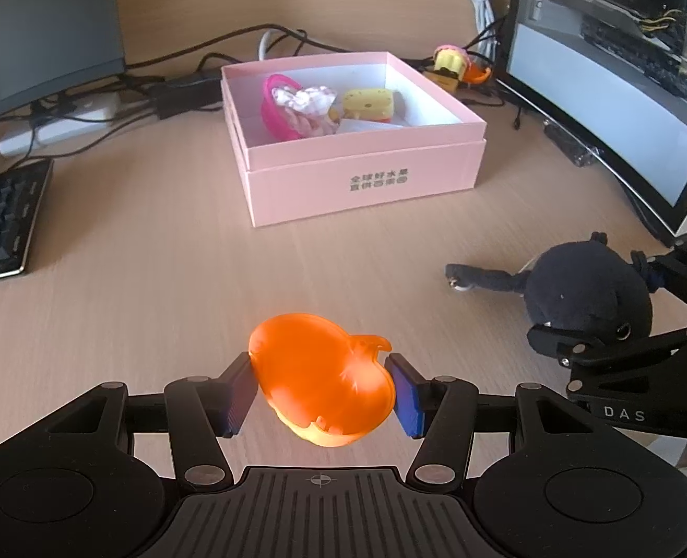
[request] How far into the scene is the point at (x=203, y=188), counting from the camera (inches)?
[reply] Somewhere near 12.7 inches.
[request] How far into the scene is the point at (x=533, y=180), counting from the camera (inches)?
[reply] Somewhere near 14.1 inches.
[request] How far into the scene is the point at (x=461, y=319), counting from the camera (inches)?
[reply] Somewhere near 9.6 inches.
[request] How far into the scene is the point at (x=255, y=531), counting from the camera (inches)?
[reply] Somewhere near 1.9 inches.
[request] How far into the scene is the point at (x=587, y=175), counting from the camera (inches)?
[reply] Somewhere near 14.9 inches.
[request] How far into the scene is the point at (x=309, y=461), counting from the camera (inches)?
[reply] Somewhere near 7.1 inches.
